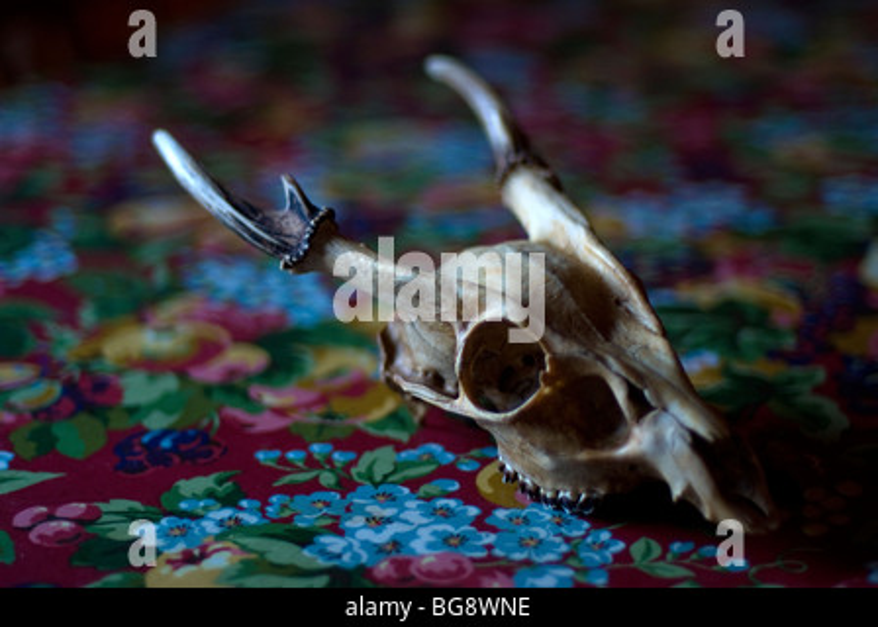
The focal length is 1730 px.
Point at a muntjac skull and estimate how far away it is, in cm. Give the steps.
Pixel: (555, 363)
Edges: (155, 134), (773, 516)
Size in the image = sqrt((773 - 155)**2 + (516 - 134)**2) = 727 px
Real size ~ 21.0 cm
Distance = focal length * real size / size in the image = 1730 * 21.0 / 727 = 50.0 cm
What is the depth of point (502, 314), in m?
0.492
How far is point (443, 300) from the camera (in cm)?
50.9
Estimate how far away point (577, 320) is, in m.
0.498
